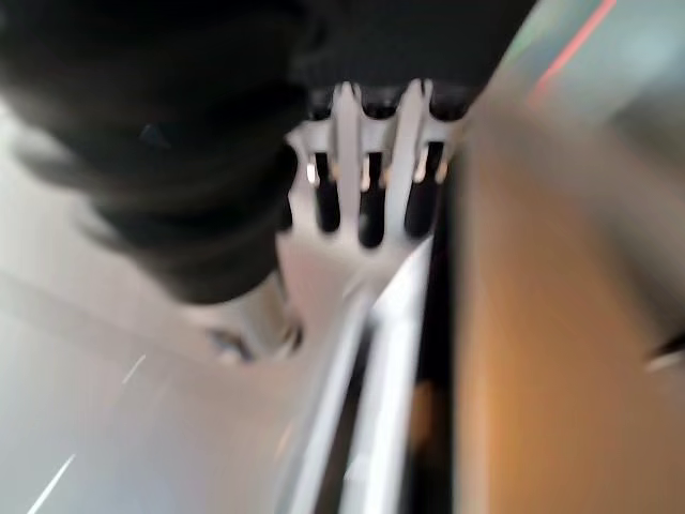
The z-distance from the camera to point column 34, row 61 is 47mm.
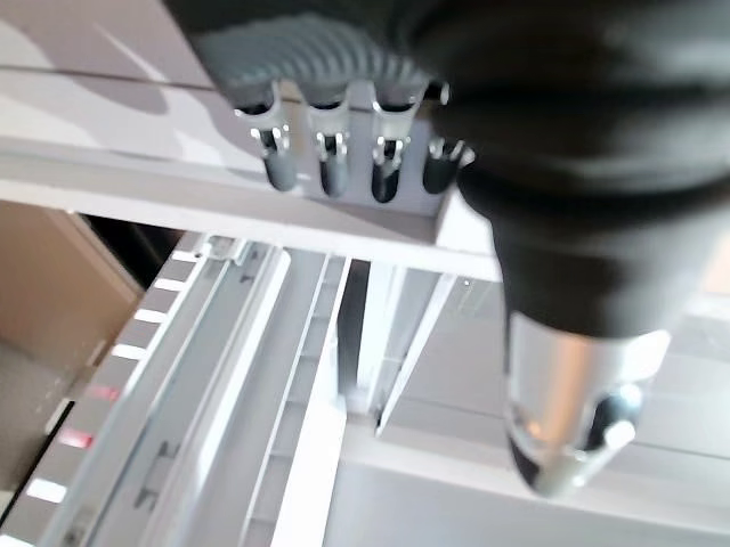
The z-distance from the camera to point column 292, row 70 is 68mm.
